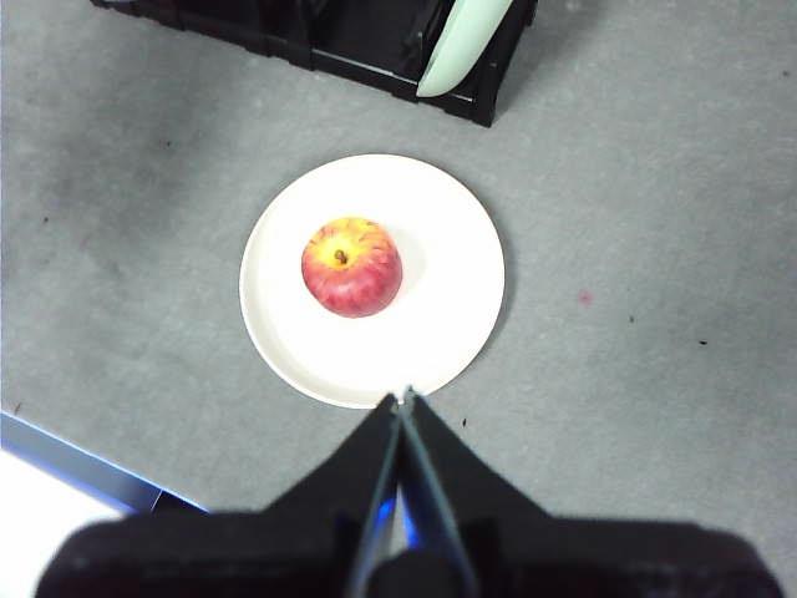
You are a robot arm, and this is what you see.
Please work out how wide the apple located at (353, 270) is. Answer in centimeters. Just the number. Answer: 7.2
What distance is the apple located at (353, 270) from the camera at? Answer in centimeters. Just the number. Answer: 39.0
